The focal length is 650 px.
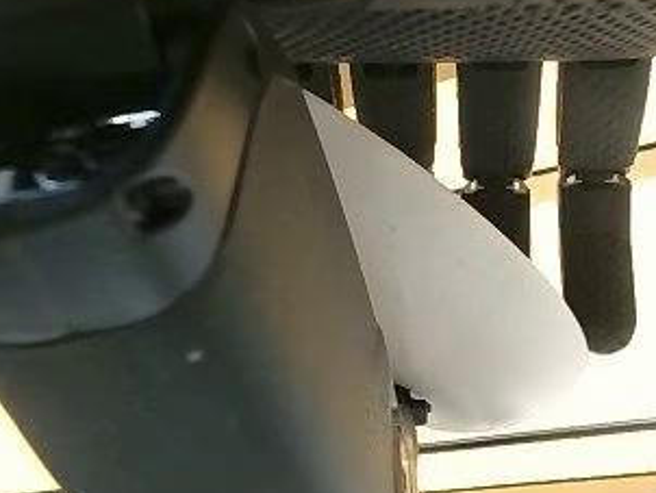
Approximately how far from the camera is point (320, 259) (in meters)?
0.068

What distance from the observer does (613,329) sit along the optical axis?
12.1cm

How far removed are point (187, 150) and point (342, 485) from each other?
0.040 m

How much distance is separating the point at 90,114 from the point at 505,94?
10.0 cm

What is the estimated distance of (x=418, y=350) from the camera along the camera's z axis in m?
0.099

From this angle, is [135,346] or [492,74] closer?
[135,346]

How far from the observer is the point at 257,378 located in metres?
0.060

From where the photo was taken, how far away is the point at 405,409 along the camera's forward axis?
99 millimetres

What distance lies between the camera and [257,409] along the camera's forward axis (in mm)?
61

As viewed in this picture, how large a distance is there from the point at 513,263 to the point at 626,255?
1.77 inches

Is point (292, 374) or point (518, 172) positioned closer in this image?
point (292, 374)

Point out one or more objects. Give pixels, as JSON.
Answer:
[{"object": "plate", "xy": [457, 281]}]

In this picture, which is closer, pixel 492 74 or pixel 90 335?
pixel 90 335

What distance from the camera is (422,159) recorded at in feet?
0.474

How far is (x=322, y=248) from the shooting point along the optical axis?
6.9 centimetres

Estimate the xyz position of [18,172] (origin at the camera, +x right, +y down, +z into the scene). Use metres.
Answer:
(-0.022, -0.005, 0.053)

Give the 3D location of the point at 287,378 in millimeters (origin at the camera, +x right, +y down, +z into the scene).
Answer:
(-4, 13, 63)
